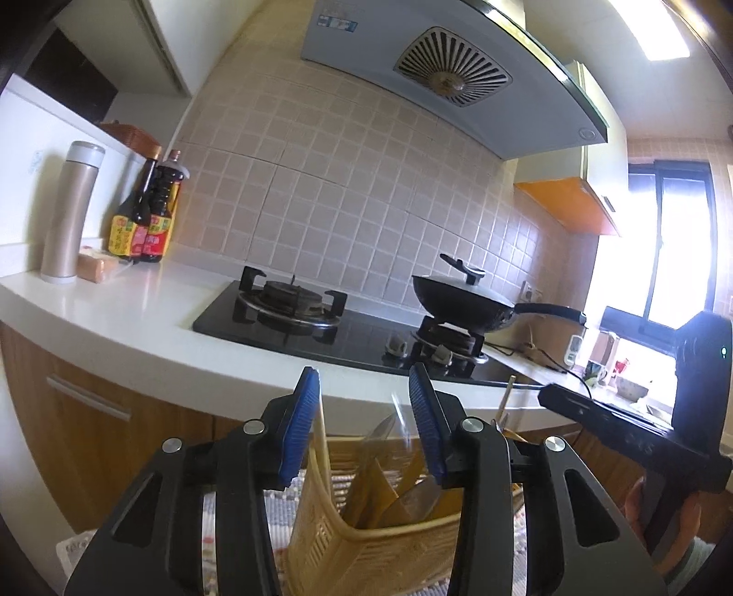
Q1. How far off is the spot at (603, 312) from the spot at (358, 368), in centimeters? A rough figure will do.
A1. Approx. 154 cm.

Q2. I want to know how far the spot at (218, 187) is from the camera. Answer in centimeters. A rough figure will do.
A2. Approx. 70 cm.

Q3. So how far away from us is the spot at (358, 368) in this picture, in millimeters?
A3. Approx. 392 mm.

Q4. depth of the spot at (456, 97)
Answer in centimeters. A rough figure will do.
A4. Approx. 73 cm.

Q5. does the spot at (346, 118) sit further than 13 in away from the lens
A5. Yep.

